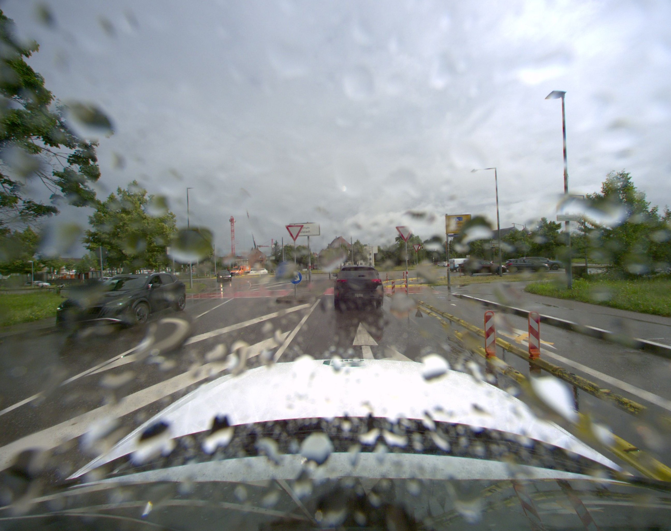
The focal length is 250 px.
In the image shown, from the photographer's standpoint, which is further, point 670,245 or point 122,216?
point 122,216

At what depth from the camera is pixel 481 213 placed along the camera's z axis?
575 inches

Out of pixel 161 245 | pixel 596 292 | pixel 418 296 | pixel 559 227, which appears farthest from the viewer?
pixel 559 227

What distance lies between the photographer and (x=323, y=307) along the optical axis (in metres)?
8.74

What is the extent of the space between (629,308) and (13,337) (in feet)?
54.9

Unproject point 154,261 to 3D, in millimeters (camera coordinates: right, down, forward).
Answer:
(-19439, -258, 26226)

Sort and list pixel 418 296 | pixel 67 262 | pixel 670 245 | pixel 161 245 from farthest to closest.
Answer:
pixel 67 262 > pixel 161 245 > pixel 670 245 > pixel 418 296

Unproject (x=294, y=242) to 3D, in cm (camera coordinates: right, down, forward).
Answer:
(-207, -98, 1134)

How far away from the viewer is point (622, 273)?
519 inches

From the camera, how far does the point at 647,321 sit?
18.2 feet

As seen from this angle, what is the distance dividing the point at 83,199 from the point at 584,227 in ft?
92.4

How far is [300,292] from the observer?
14820mm

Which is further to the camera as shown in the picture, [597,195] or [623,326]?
[597,195]

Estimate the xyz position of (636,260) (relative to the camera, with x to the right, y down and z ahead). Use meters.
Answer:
(14.90, -0.18, 12.61)

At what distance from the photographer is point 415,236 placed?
433 inches

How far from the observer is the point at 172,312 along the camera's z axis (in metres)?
9.47

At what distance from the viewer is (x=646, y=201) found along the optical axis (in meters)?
14.0

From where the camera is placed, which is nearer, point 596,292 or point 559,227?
point 596,292

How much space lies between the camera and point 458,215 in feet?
49.5

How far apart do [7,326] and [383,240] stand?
13.6 metres

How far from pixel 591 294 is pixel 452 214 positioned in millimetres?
8072

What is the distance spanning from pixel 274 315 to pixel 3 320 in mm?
9022

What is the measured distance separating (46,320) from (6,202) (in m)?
6.46
